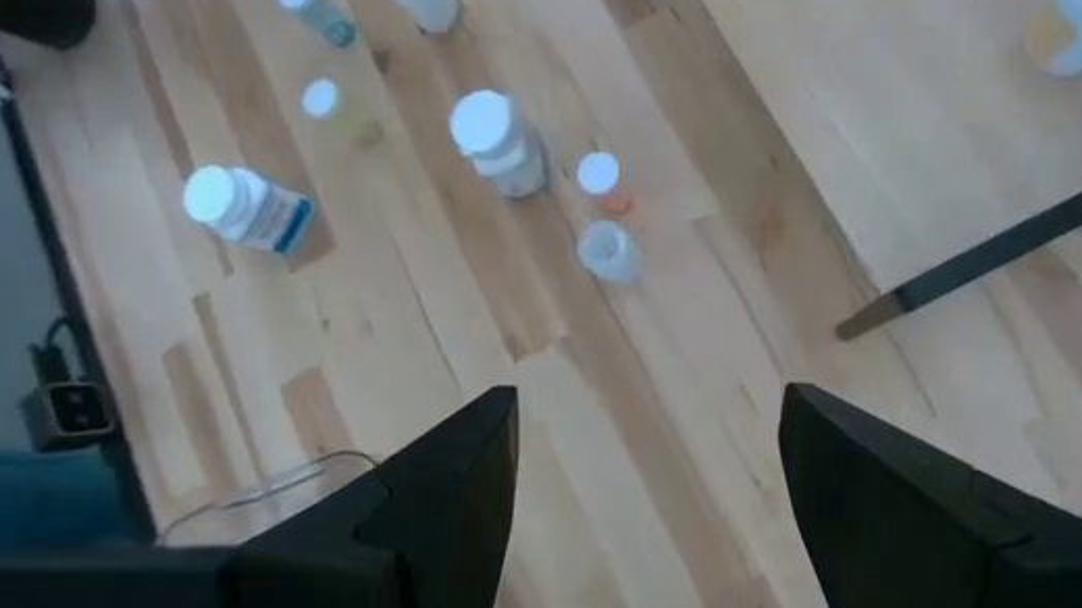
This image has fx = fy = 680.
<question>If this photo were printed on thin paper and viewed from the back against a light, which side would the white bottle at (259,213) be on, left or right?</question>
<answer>right</answer>
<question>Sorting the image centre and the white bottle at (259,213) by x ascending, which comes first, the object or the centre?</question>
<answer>the object</answer>
